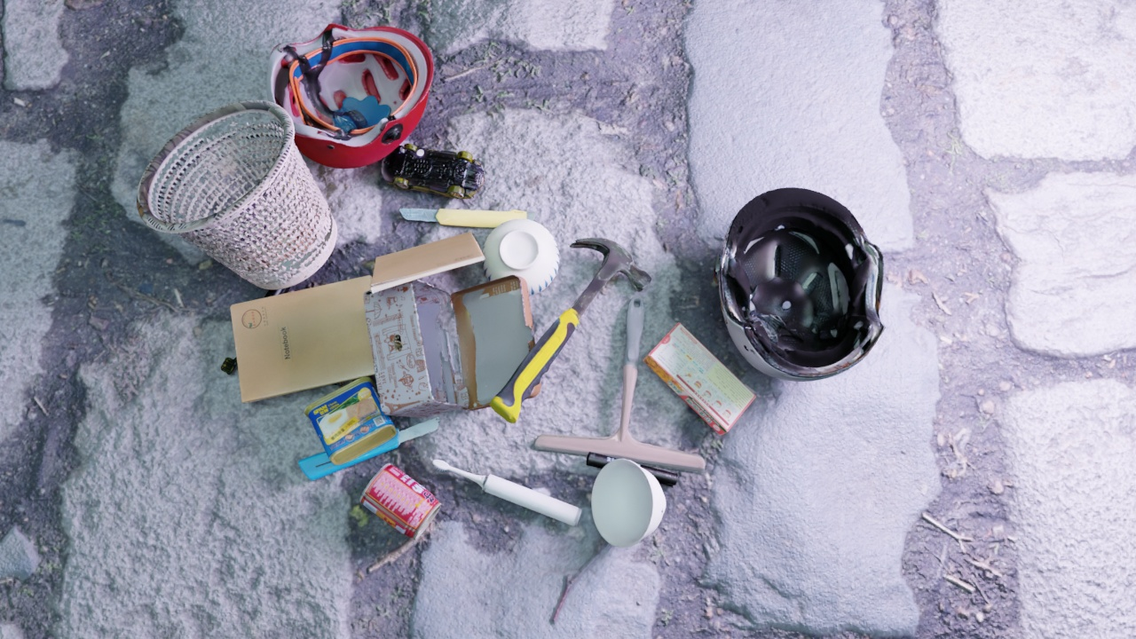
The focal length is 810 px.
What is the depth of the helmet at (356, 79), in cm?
120.7
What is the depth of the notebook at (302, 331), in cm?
115.9
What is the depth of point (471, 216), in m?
1.226
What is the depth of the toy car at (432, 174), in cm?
123.8
